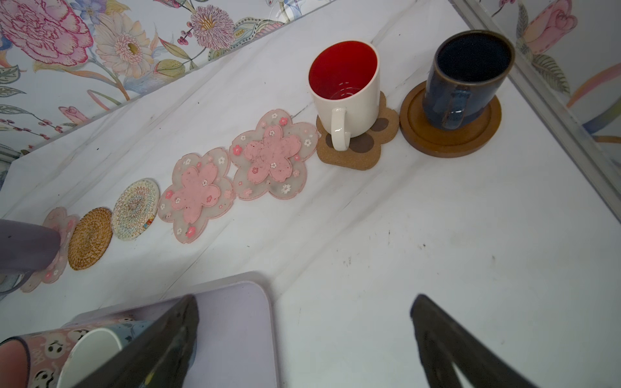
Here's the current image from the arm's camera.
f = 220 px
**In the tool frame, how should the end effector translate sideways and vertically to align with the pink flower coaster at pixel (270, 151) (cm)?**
4.7 cm left and 2.6 cm down

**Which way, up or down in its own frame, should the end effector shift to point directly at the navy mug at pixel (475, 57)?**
Up

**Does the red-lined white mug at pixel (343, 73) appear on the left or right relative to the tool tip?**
Right

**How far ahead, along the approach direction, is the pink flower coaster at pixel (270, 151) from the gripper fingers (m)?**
About 0.271 m

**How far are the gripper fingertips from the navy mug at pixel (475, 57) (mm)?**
About 282 mm

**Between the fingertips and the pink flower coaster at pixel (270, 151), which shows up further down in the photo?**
The fingertips

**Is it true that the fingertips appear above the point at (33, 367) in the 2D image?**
Yes

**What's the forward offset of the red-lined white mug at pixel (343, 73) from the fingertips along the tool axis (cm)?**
About 26.0 cm

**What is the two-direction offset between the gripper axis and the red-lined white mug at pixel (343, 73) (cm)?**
6.0 cm right and 8.0 cm up

